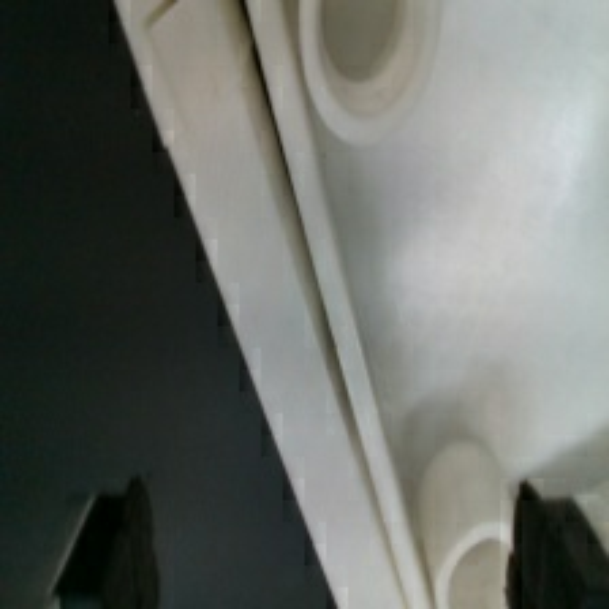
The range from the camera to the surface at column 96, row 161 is 13.6 centimeters.
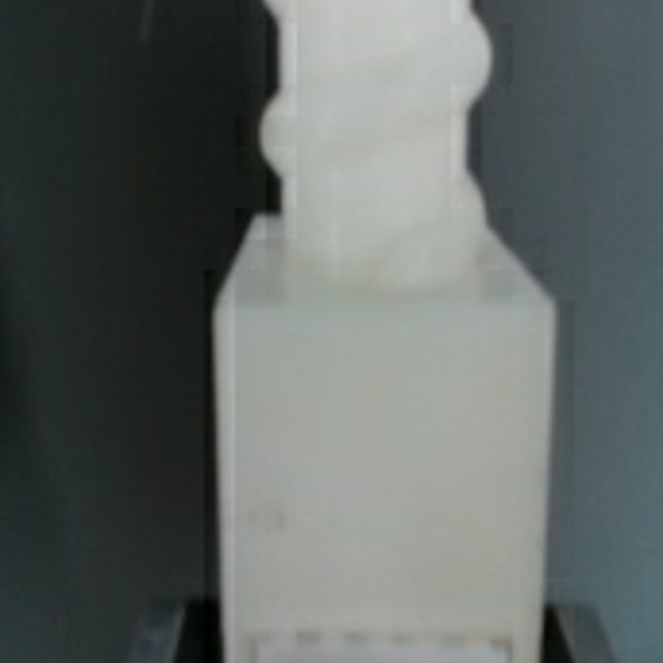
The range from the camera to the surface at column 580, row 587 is 13.8 centimeters.
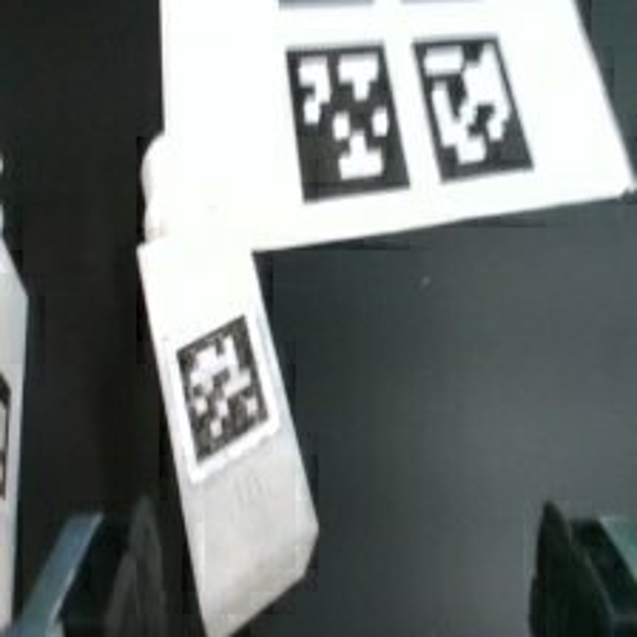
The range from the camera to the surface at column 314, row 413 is 15.4 centimeters.
